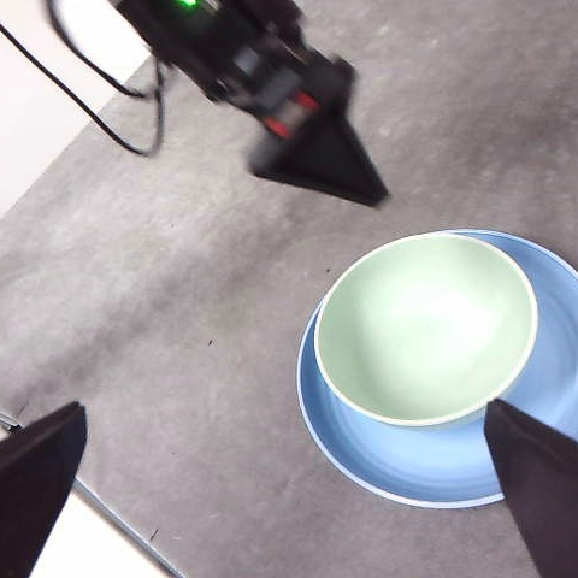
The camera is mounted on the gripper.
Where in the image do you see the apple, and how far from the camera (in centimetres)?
I don't see an apple.
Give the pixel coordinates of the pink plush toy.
The camera can't see the pink plush toy from here.
